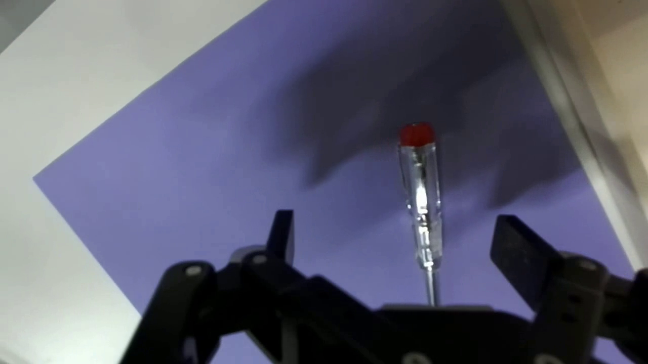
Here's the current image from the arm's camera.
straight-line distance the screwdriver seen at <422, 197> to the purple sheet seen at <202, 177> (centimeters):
11.8
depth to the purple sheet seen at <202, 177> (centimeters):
20.4
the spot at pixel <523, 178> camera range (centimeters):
18.1
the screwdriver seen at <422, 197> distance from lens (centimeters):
18.3
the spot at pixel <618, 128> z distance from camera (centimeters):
16.7
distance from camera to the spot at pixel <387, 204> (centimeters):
19.4
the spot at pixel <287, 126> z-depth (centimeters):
18.9
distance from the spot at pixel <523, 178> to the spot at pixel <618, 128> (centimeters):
4.4
